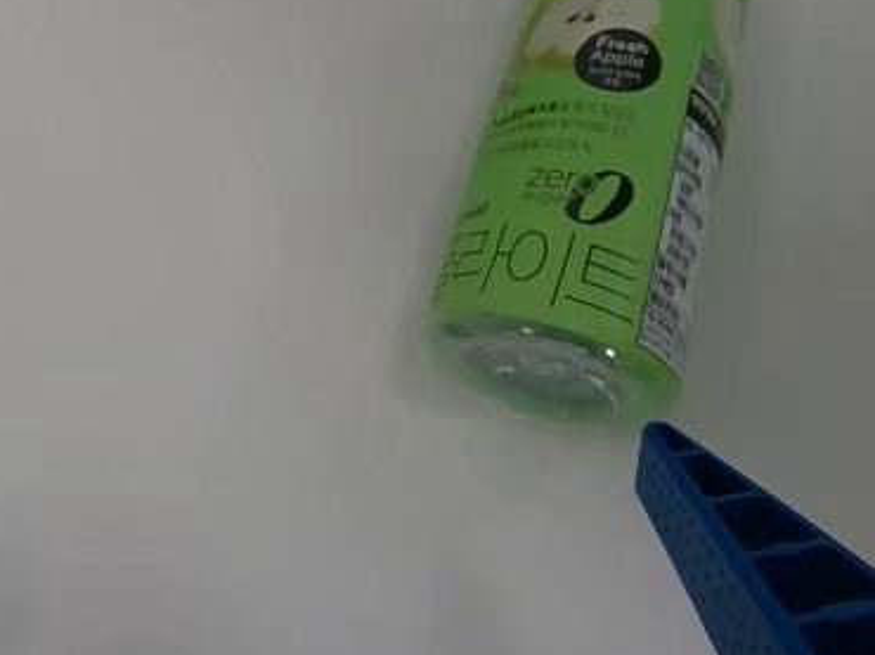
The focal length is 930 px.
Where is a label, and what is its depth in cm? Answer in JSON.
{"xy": [597, 124], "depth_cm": 22.6}
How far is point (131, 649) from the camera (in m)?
0.248
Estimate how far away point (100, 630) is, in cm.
25.2
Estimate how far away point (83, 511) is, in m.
0.272
